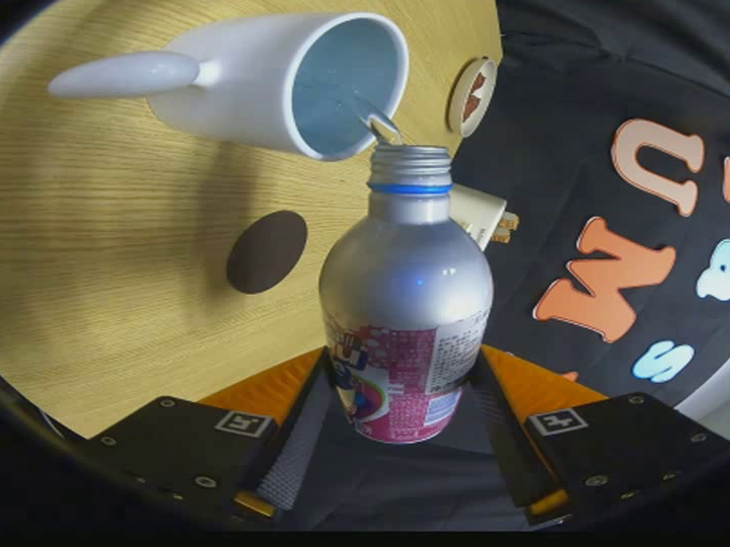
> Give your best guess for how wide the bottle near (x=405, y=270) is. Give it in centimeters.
about 6.2 centimeters
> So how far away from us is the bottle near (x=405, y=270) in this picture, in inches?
about 4.0 inches
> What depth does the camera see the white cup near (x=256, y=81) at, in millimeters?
about 100 millimeters
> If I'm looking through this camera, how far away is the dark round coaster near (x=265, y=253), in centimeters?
about 27.3 centimeters
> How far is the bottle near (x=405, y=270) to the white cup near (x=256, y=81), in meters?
about 0.093 meters
